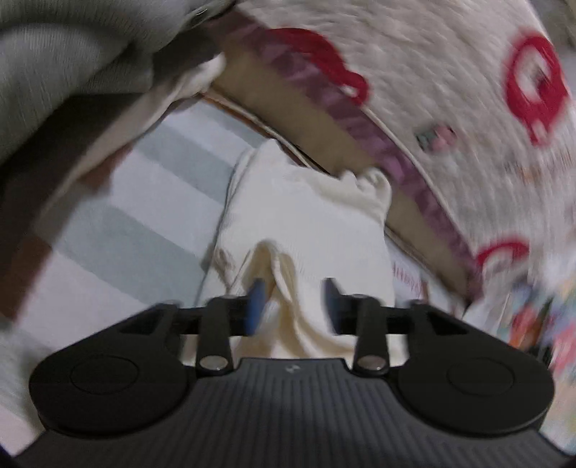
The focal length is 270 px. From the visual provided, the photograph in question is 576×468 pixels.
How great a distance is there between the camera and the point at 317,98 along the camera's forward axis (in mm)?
379

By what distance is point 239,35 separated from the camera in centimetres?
32.8

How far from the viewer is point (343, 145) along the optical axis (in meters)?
0.45

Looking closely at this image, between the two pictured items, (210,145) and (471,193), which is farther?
(471,193)

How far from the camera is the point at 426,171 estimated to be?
1.479ft

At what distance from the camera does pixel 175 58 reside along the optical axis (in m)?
0.20

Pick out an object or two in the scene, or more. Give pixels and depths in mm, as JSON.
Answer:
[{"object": "rug", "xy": [119, 230], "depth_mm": 188}, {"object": "garment", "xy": [306, 223], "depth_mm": 333}]

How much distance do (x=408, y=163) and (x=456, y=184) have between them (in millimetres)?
122

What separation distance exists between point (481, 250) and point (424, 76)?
0.47m

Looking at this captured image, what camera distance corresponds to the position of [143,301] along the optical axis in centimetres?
17.7

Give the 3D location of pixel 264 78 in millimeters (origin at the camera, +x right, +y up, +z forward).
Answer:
(-45, 228, 380)

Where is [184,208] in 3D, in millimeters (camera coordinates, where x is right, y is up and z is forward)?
(-104, 14, 244)

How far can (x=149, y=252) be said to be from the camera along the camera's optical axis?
0.20 m

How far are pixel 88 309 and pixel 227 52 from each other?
15.38 inches

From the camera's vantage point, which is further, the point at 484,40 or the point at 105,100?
the point at 484,40

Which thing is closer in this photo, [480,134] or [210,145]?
[210,145]

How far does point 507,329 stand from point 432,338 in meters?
0.93

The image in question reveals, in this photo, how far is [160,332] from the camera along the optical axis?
0.07 meters
